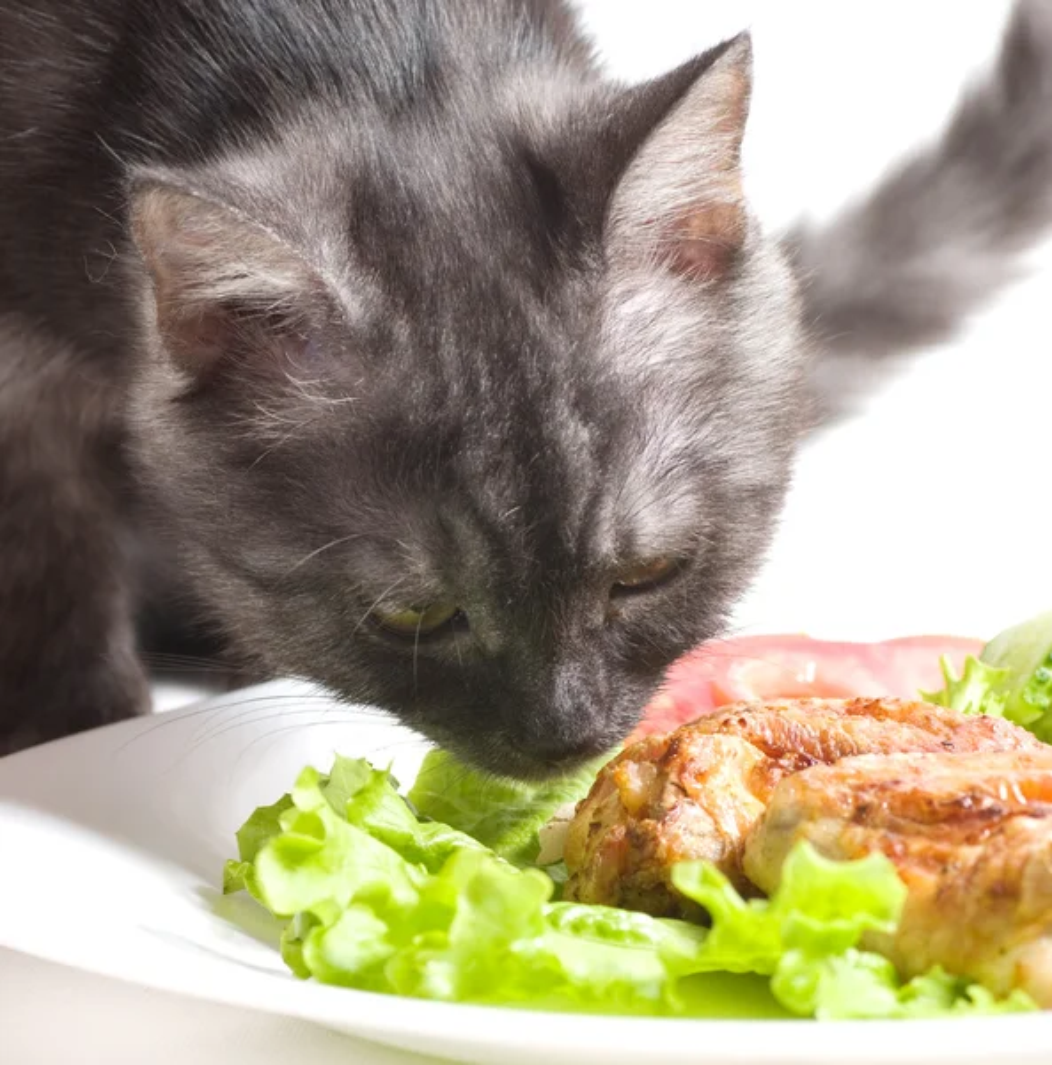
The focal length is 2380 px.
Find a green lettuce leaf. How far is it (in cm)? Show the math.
Position in the image: (545, 945)
Endpoints: (233, 867), (1020, 1001)
Size in pixels = sqrt((1020 - 233)^2 + (1001 - 867)^2) = 798 px
Physical size ≈ 10.0 cm
Distance = focal length * physical size / size in pixels = 2380 * 10.0 / 798 = 29.8 cm
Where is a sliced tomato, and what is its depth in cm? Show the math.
Position in the image: (800, 671)
Endpoints: (662, 689), (981, 646)
Size in pixels = sqrt((981 - 662)^2 + (689 - 646)^2) = 322 px
Physical size ≈ 5.8 cm
Distance = focal length * physical size / size in pixels = 2380 * 5.8 / 322 = 42.9 cm
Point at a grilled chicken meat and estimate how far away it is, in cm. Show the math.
Position in the image: (738, 785)
Endpoints: (565, 856), (1004, 721)
Size in pixels = sqrt((1004 - 565)^2 + (856 - 721)^2) = 459 px
Physical size ≈ 6.5 cm
Distance = focal length * physical size / size in pixels = 2380 * 6.5 / 459 = 33.7 cm
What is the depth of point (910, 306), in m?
0.542
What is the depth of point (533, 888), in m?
0.295
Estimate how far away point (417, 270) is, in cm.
35.5
